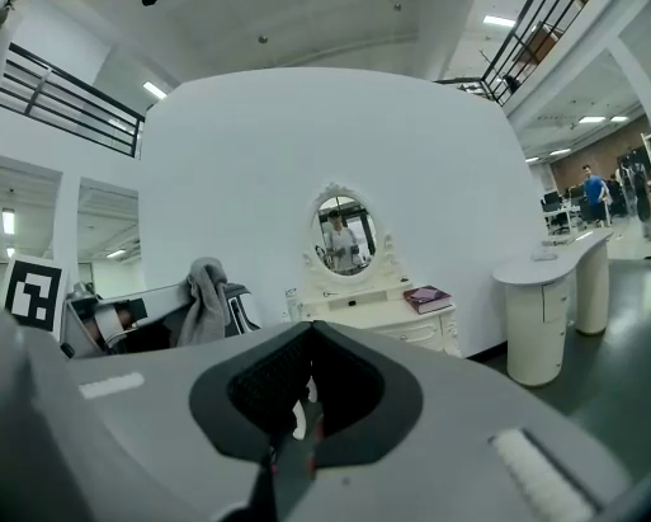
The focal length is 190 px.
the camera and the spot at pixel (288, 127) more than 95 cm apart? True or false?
True.
